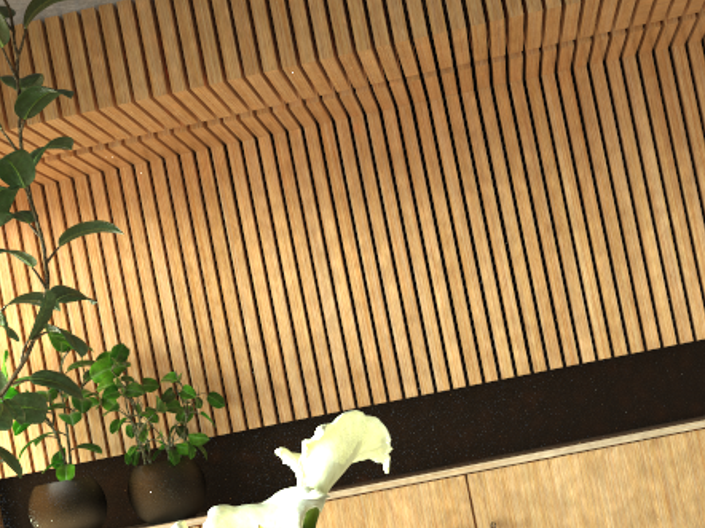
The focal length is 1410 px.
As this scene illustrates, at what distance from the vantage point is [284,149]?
7154 millimetres

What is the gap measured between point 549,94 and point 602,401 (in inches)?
60.4

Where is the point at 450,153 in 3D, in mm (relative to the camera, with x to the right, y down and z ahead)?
(484, -537, 7053)

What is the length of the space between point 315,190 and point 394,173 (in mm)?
473

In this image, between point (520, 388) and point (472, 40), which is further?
point (520, 388)

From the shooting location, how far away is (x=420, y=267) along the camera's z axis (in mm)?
7012

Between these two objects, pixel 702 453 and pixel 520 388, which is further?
pixel 520 388

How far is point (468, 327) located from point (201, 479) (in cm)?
149

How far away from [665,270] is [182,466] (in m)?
2.51

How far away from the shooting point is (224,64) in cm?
618

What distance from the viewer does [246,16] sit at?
6065 millimetres

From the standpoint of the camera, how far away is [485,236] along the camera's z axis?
6988 millimetres

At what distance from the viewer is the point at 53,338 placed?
6.90 m

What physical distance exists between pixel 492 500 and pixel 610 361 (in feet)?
3.90

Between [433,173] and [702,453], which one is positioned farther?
[433,173]

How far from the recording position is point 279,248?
710 centimetres

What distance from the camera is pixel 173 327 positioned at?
712cm

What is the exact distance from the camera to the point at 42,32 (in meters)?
6.16

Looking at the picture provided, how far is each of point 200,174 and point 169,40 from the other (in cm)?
120

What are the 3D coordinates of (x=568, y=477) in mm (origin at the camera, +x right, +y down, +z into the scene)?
(962, 949, 6222)

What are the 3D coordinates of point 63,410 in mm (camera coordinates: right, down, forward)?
(-1465, 744, 7137)
